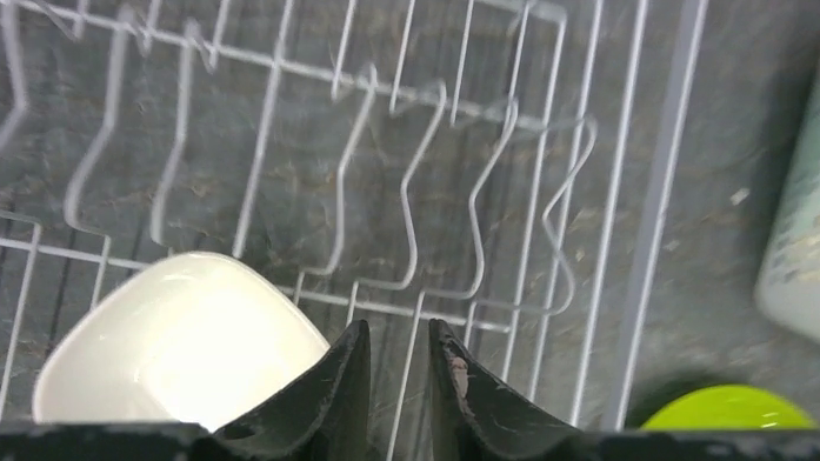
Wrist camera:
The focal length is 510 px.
**Question:** After turning this image 90 degrees to the right, is the lime-green plate at (724, 406) in the bottom or top half?
(a) bottom
(b) top
**Answer:** a

**Question:** To protect a centred gripper from the white bowl at (197, 341), on which side should a bumper pad go, right or left?
(a) left
(b) right
**Answer:** a

